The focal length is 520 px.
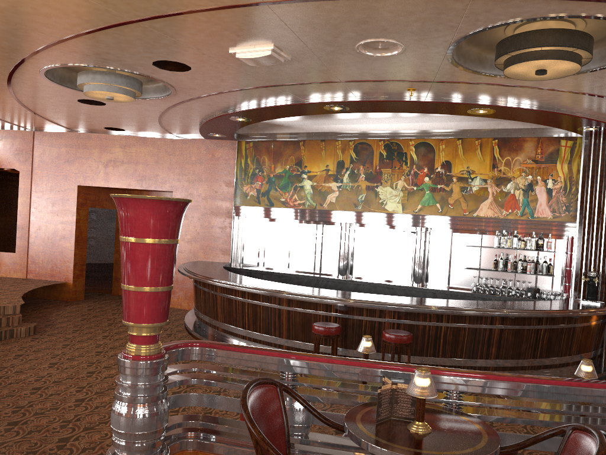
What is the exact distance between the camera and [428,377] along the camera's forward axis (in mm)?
2143

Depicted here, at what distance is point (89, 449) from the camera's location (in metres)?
4.27

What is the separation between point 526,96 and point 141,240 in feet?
17.6

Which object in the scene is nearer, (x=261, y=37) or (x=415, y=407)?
(x=415, y=407)

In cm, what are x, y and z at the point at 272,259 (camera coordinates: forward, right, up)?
(1065, -62, -49)

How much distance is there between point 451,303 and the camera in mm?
6633

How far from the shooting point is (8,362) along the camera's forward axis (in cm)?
649

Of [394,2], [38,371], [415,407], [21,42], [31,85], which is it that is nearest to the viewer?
[415,407]

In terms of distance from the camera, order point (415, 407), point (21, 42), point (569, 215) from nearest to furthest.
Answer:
1. point (415, 407)
2. point (21, 42)
3. point (569, 215)

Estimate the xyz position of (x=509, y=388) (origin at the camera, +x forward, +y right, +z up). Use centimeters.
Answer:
(250, 98, -73)

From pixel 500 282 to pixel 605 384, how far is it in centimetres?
662

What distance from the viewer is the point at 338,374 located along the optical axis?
2.62 metres

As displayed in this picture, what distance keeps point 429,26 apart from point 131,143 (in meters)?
8.22

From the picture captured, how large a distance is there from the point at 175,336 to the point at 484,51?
609cm

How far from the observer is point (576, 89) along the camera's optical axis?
5.82 m

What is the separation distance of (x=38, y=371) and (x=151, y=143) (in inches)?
236

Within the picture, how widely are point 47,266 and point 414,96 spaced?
8.60 m

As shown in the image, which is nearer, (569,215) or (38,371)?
(38,371)

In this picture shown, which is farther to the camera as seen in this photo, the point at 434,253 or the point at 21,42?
the point at 434,253

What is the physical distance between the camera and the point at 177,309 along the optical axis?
10897 millimetres

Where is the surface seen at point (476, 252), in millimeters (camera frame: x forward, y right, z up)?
(8985, 2974, -306)

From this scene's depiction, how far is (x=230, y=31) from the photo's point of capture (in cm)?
468

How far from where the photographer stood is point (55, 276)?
1115cm
